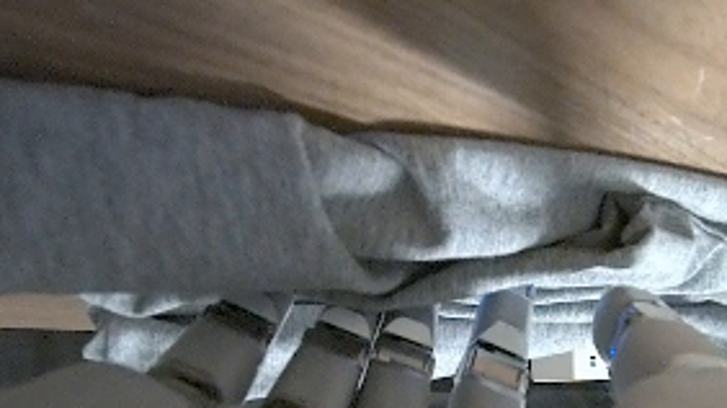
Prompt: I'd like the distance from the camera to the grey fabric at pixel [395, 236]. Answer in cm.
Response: Roughly 12.1 centimetres.

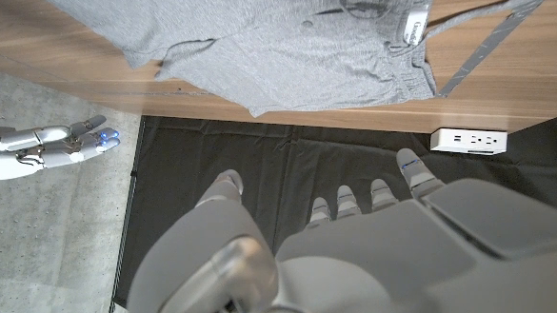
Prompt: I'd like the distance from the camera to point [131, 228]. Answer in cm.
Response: Roughly 102.6 centimetres.

